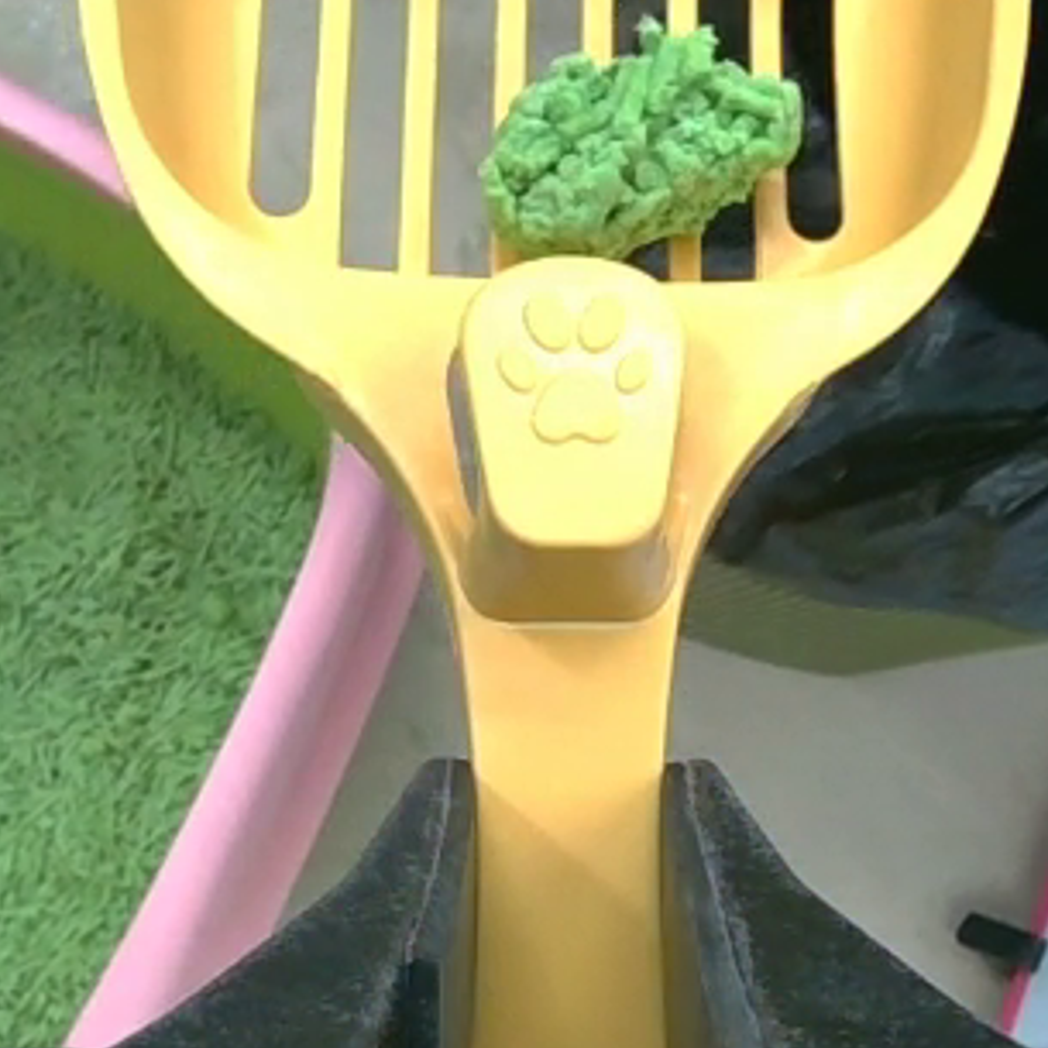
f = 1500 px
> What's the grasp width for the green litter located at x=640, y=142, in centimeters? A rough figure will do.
2 cm
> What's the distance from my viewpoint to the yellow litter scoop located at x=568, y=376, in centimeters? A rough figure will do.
13 cm
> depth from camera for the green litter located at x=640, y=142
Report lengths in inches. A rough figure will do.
7 in
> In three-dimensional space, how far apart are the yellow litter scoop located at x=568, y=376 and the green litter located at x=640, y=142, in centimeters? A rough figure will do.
5 cm
